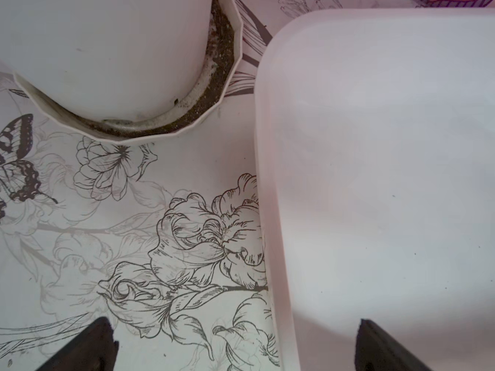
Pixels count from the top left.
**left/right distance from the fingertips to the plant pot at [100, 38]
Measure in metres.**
left by 0.053 m

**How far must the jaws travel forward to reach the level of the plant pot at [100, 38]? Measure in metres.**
~0.051 m

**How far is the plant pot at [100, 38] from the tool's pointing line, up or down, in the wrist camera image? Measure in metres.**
up by 0.094 m

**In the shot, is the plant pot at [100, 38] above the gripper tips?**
yes

